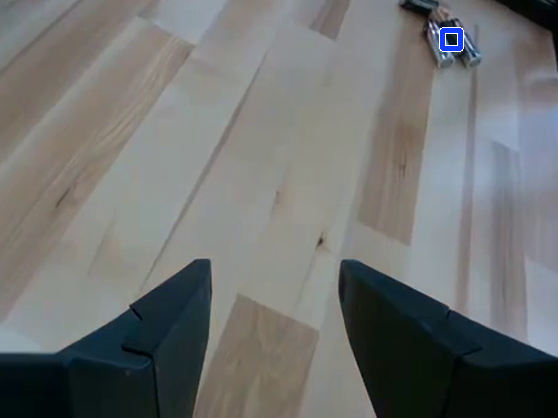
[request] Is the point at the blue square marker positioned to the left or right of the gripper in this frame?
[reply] right
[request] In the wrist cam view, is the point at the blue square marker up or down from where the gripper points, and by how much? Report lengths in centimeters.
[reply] 8.3 up
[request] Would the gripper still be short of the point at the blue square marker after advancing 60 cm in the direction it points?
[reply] No.
